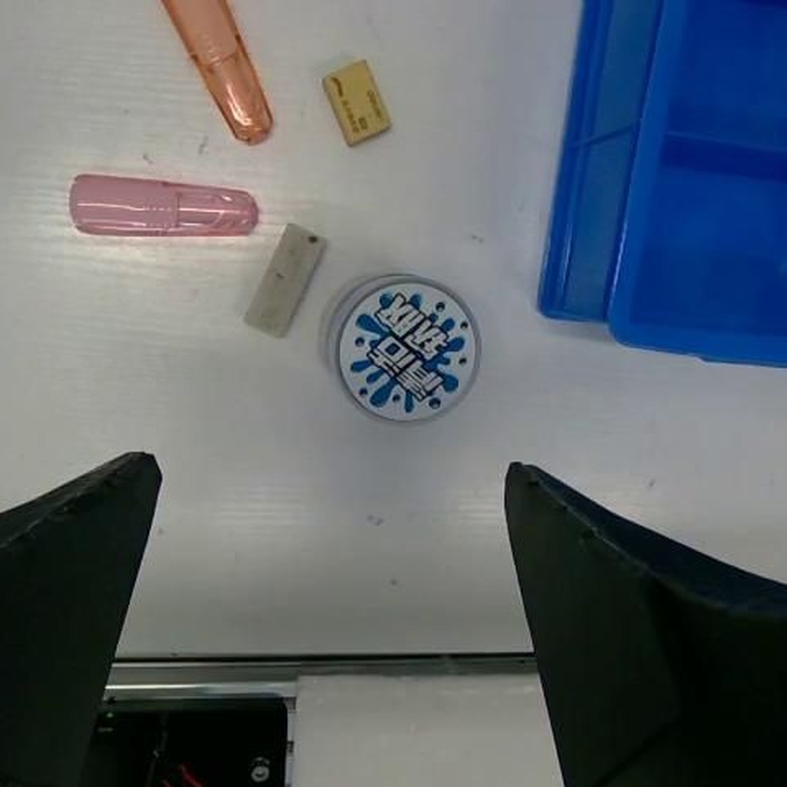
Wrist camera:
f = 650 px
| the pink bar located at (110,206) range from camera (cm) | 29.8 |
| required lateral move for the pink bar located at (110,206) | left |
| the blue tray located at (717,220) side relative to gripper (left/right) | right |
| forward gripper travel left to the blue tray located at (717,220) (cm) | 21.3 |
